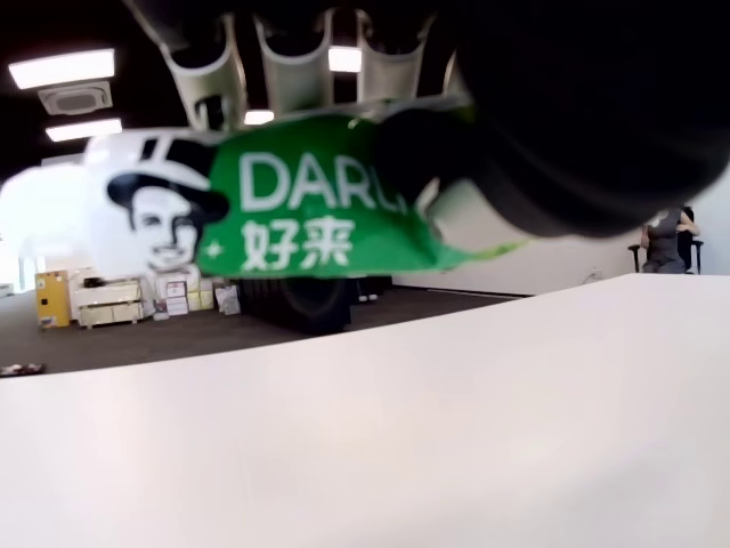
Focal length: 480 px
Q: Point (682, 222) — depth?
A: 243.4 centimeters.
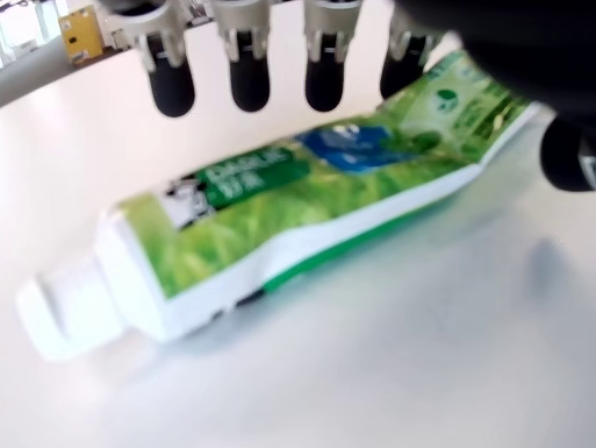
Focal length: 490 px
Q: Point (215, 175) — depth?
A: 10.1 centimeters.
